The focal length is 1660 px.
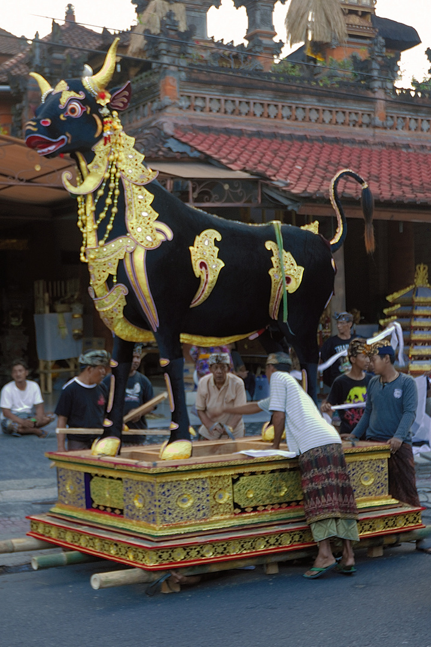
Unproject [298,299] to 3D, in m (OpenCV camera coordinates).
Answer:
(0.55, -0.16, 10.98)

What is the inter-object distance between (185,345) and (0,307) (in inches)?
382

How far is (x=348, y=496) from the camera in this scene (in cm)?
1024

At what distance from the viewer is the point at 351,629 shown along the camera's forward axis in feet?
26.9

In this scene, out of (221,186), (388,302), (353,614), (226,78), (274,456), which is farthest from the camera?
(388,302)

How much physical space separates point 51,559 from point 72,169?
11.0m

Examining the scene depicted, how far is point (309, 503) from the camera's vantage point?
1010 cm

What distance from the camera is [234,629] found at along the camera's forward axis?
8.30 meters

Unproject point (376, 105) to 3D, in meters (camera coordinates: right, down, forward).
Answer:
(2.54, -3.43, 26.12)

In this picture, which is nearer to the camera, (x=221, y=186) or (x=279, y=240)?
(x=279, y=240)

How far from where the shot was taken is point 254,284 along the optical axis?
10.7m

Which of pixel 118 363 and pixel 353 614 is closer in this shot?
pixel 353 614

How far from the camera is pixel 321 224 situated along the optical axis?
24344mm

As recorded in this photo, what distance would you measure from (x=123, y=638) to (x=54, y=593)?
164 cm

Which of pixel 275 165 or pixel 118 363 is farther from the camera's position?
pixel 275 165

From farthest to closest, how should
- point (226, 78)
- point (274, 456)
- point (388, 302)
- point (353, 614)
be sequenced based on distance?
point (388, 302), point (226, 78), point (274, 456), point (353, 614)

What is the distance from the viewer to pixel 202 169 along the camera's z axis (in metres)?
19.9

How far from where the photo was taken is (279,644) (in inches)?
310

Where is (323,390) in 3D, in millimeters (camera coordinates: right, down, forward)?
(1561, 964, 24000)

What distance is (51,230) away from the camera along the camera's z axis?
2917 centimetres

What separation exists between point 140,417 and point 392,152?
12699 millimetres

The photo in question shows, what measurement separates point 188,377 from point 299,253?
35.1 ft

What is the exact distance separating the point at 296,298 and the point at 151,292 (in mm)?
1448
